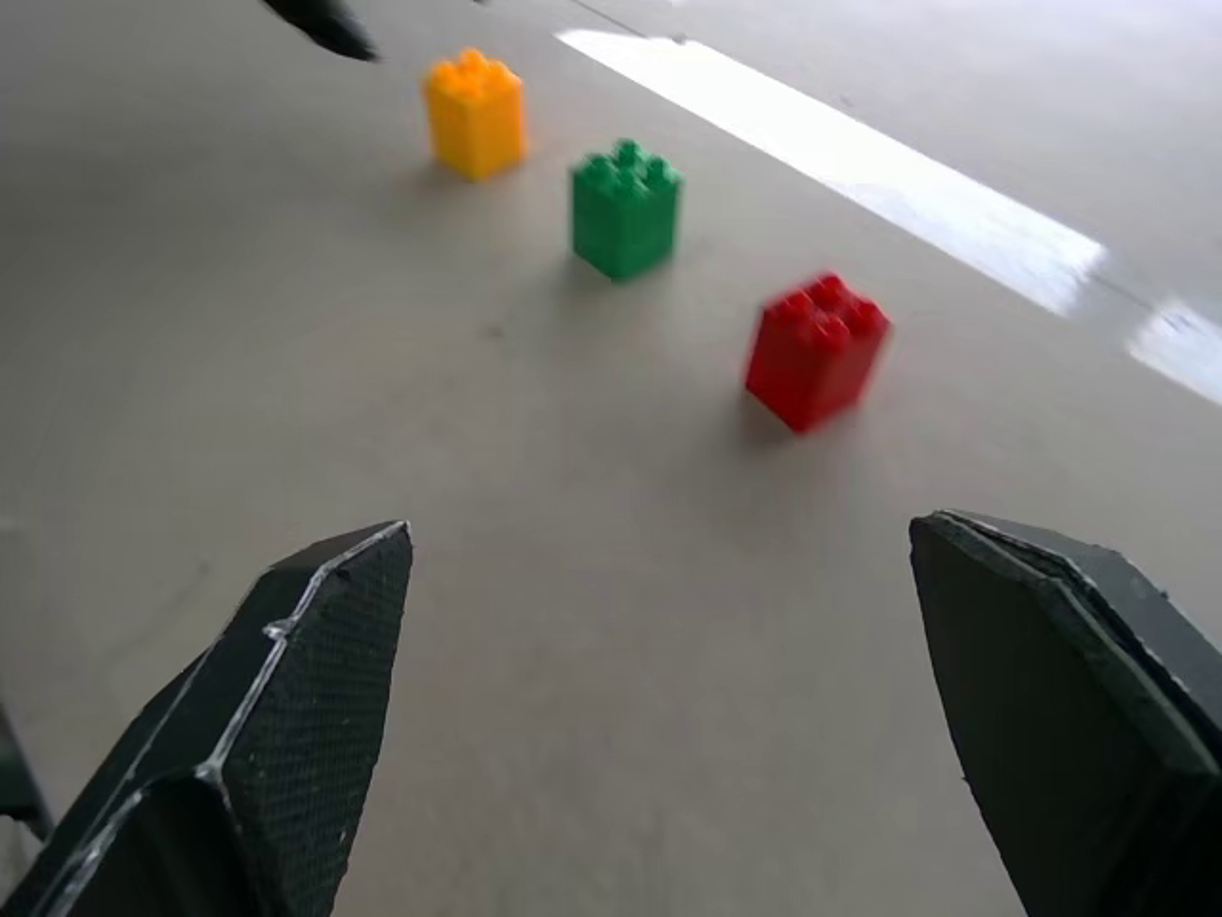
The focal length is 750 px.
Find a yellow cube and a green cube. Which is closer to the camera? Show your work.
Yellow cube: at (472, 94), depth ≈ 30.9 cm
Green cube: at (625, 191), depth ≈ 26.6 cm
Comparison: 26.6 < 30.9
Closer: green cube
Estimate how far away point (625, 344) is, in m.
0.27
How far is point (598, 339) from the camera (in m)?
0.27
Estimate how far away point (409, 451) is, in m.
0.24
